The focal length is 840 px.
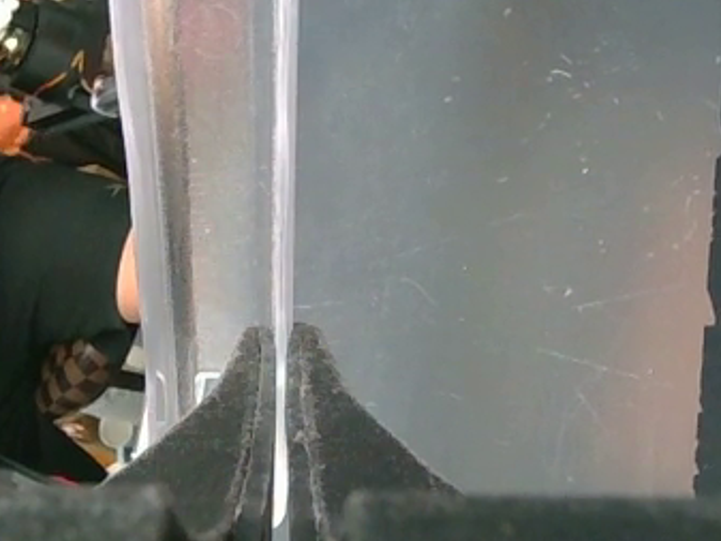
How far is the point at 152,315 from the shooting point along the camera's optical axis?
0.14 metres

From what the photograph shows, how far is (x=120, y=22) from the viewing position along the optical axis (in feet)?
0.37

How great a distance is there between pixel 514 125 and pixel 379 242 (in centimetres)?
11.7

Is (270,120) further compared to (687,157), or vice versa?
(687,157)

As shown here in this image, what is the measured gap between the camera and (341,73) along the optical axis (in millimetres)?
617

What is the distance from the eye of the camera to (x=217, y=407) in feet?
0.33

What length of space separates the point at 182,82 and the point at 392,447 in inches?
2.26

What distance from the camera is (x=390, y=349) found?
526 mm

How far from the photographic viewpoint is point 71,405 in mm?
1023

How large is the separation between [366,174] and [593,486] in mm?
256

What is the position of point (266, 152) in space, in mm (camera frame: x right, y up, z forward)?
(-14, 17, 123)

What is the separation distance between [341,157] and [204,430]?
0.51 m

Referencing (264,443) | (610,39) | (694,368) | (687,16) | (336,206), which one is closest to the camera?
(264,443)

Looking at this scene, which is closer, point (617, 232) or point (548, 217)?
point (617, 232)

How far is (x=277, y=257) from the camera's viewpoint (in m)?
0.14

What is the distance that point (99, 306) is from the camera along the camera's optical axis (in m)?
0.98

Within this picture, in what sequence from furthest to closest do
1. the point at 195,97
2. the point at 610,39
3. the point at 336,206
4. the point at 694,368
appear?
the point at 336,206
the point at 610,39
the point at 694,368
the point at 195,97

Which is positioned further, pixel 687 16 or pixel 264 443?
pixel 687 16

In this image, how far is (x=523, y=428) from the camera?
0.45m

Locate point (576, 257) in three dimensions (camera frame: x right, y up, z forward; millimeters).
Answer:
(111, 7, 447)

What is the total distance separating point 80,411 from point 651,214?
0.81m

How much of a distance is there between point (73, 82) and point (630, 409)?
2.268 feet

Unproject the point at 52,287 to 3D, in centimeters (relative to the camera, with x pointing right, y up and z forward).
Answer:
(-36.9, -2.1, 98.2)
